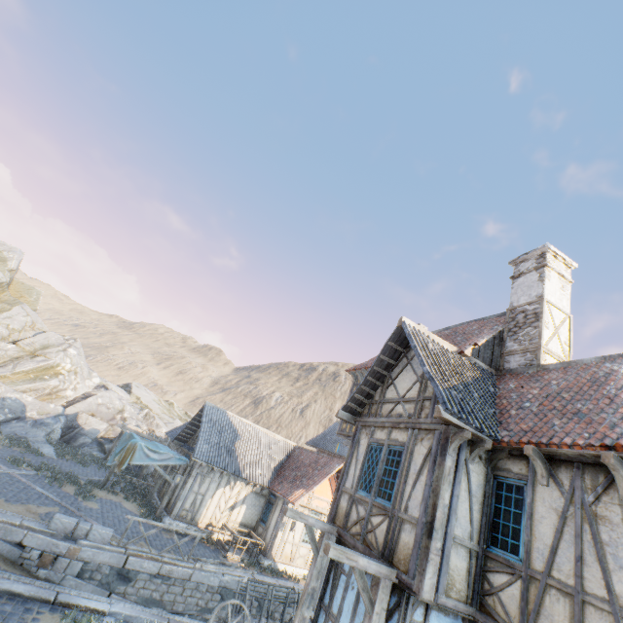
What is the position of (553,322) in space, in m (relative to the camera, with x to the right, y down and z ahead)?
(7.66, 0.35, 9.86)

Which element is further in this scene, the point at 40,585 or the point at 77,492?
the point at 77,492

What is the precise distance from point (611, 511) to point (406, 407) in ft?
13.8

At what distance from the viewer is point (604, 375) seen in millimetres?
6863

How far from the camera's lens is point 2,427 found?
19.5 meters

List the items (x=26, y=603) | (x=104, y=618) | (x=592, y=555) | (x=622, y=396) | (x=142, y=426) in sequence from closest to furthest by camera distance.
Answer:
1. (x=592, y=555)
2. (x=622, y=396)
3. (x=26, y=603)
4. (x=104, y=618)
5. (x=142, y=426)

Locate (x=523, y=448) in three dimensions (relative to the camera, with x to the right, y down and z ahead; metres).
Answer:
(4.04, 2.61, 5.95)

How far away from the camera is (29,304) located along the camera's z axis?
33.3 m

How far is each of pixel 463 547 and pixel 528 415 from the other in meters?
3.05

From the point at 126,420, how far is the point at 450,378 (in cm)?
3085

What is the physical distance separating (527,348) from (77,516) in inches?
727

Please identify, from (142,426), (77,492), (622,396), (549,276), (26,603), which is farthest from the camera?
(142,426)

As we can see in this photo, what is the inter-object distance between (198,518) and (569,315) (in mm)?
19792

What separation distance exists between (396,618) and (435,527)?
1.83 metres

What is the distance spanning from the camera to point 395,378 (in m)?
9.46

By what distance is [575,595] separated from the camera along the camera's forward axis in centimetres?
452

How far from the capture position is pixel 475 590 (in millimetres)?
5672

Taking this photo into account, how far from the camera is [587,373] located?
7430 millimetres

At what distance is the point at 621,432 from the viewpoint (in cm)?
491

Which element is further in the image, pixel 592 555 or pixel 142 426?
pixel 142 426

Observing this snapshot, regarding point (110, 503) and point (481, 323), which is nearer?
point (481, 323)

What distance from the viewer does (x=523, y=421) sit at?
21.6 feet

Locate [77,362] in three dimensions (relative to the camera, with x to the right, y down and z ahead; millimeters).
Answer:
(-21220, 4632, 28234)
